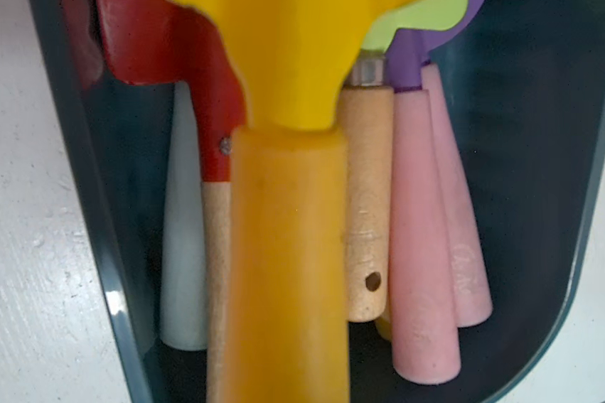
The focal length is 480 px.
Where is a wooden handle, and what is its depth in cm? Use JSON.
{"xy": [362, 104], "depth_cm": 15.3}
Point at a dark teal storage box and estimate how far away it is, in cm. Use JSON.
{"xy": [533, 63], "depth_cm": 17.9}
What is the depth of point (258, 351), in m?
0.071
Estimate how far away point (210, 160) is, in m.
0.146
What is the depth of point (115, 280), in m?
0.125
